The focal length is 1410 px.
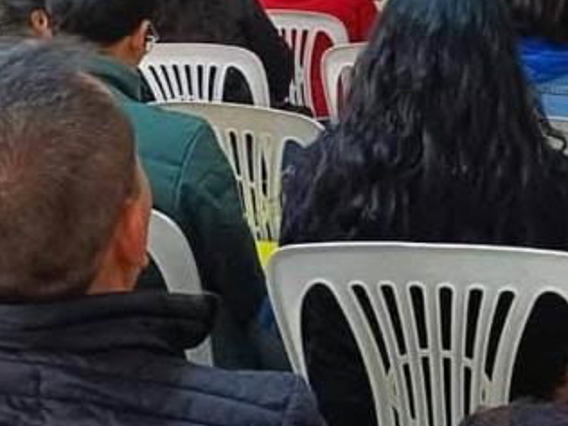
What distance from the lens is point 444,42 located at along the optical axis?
2014 mm

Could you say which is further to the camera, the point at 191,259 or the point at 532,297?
the point at 191,259

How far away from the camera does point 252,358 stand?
2288mm

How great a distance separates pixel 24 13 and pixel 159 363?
1958 millimetres

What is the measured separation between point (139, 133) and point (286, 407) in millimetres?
1024

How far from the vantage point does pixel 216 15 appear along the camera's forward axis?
4166mm

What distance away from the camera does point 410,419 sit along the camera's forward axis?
1.86 m

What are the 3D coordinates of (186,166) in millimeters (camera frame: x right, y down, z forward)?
(-151, -73, 2194)

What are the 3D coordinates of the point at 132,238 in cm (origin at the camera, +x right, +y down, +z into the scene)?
(-14, 2, 131)

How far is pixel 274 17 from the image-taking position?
474 centimetres

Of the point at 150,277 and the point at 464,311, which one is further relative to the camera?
the point at 150,277

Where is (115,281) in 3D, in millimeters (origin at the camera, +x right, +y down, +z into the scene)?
(-155, 63, 1318)

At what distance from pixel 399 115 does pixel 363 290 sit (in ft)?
1.01

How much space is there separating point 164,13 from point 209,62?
0.51 metres

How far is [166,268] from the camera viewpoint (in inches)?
81.1

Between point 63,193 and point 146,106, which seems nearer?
point 63,193

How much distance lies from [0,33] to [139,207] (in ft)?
6.32

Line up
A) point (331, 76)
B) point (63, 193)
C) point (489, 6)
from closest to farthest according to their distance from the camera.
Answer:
point (63, 193), point (489, 6), point (331, 76)

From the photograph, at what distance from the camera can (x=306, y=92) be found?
472 centimetres

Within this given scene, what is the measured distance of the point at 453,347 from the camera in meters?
1.80

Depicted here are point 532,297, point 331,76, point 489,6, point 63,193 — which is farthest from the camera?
point 331,76

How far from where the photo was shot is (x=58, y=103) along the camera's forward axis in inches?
50.5

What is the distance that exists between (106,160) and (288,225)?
829 millimetres
